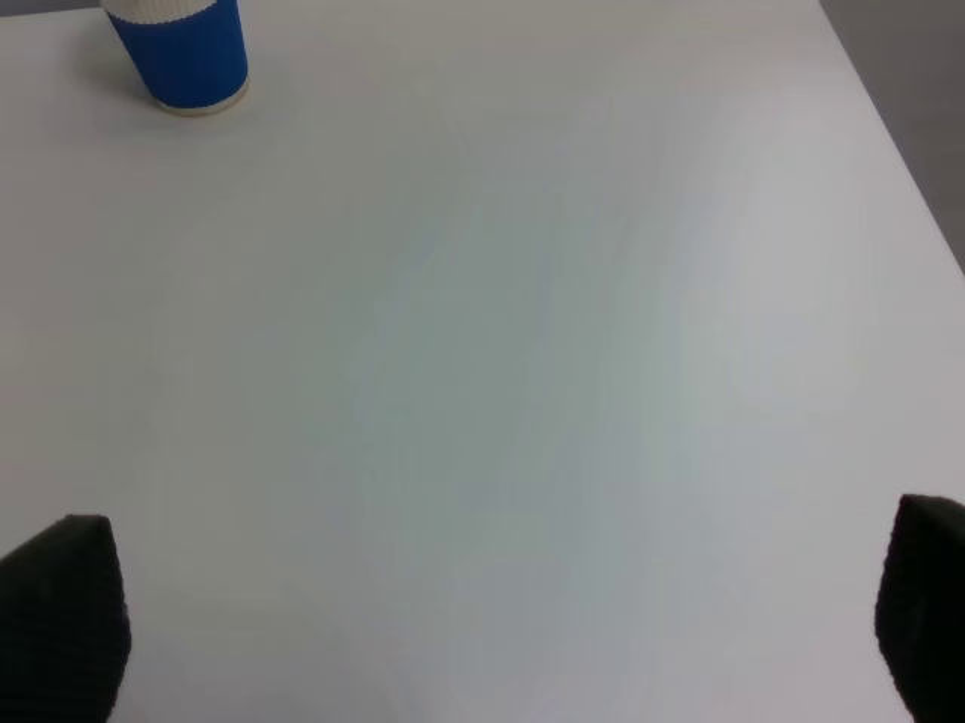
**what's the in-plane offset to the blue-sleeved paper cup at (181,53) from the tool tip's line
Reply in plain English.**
For a straight-on approach to the blue-sleeved paper cup at (181,53), shift the end effector 156 mm to the left and 43 mm up.

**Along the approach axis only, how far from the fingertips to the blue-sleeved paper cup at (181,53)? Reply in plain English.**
The remaining forward travel before the fingers are even with the blue-sleeved paper cup at (181,53) is 399 mm.

